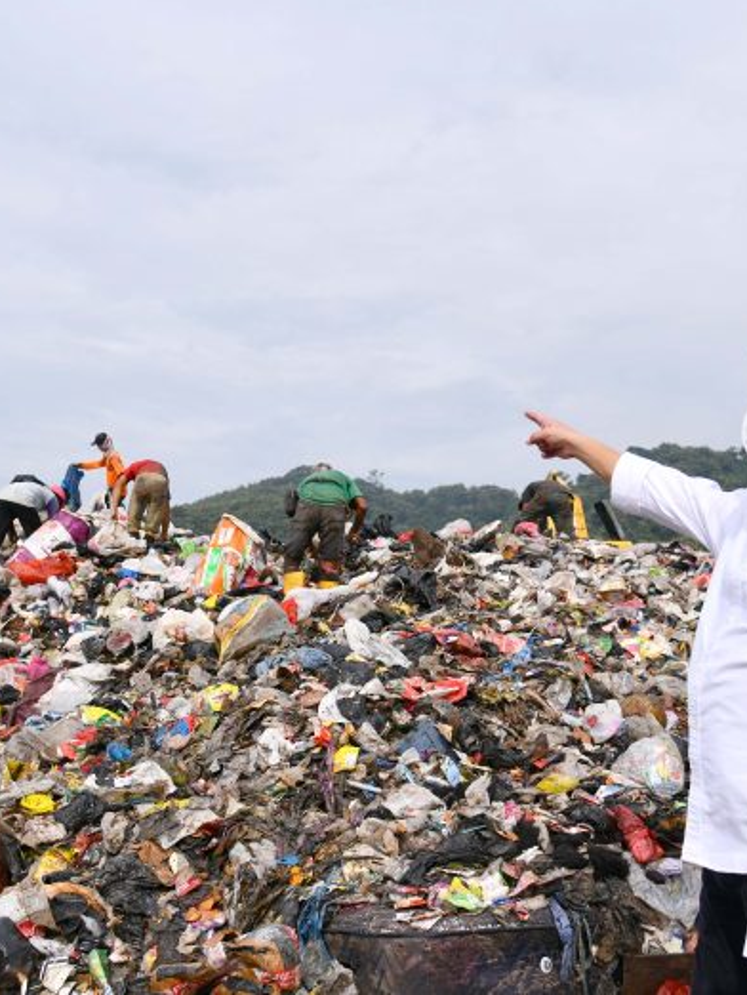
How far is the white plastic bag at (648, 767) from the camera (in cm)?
408.2
